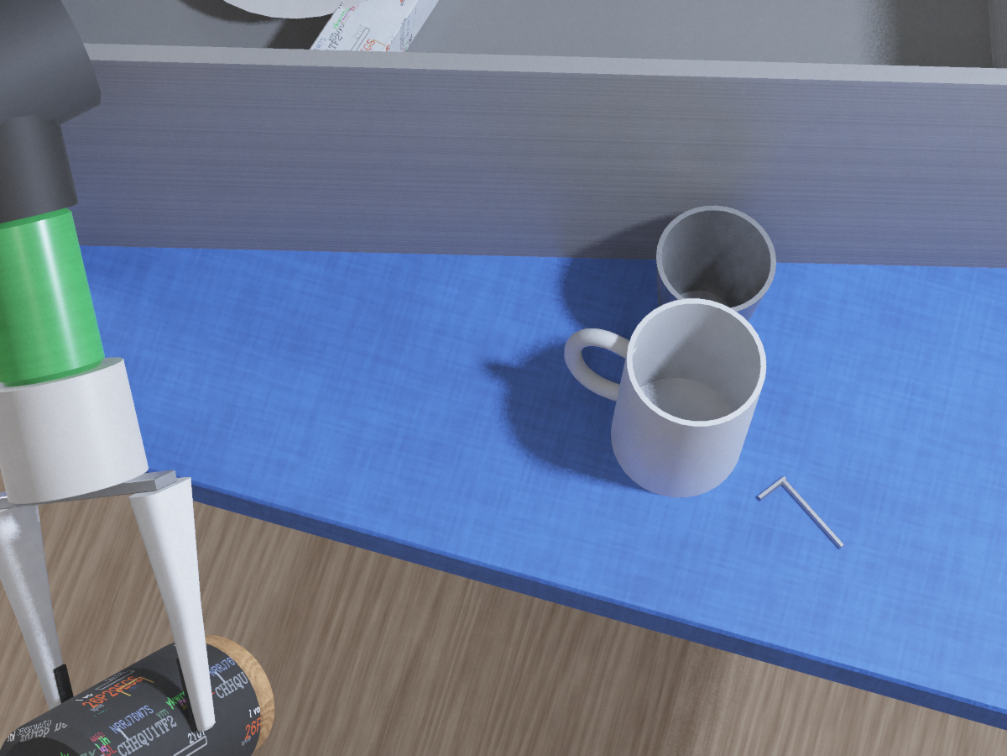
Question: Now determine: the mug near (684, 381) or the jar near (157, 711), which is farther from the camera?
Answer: The mug.

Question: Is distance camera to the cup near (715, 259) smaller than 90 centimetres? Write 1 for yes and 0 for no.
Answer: 0

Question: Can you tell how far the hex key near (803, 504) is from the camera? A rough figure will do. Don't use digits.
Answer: One hundred sixty-four centimetres.

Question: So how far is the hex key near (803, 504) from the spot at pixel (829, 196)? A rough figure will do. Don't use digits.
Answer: Eighteen centimetres.

